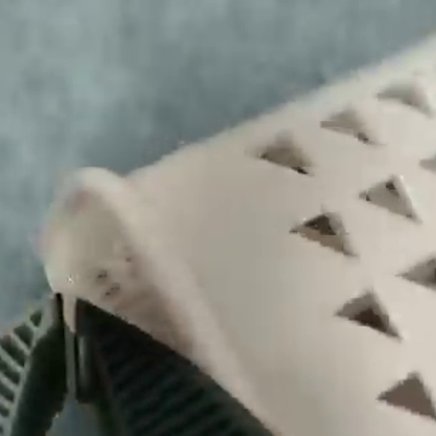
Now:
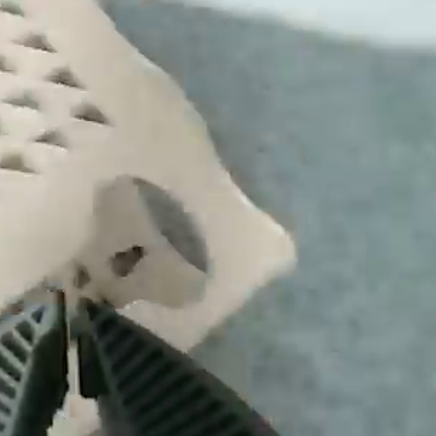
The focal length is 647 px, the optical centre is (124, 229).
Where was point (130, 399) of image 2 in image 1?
on the gripper
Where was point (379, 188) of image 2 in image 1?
out of view
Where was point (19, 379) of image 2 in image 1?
on the gripper
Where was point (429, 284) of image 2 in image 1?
out of view
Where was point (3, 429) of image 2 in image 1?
on the gripper
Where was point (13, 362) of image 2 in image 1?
on the gripper
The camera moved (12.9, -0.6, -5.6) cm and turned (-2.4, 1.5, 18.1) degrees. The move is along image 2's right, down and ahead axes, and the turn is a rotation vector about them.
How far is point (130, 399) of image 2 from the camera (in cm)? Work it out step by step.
In image 1: it moves with the camera, so can't triangulate
Depth ≈ 10.1 cm
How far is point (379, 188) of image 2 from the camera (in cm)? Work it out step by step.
In image 1: out of view, so can't triangulate
Depth ≈ 25.7 cm
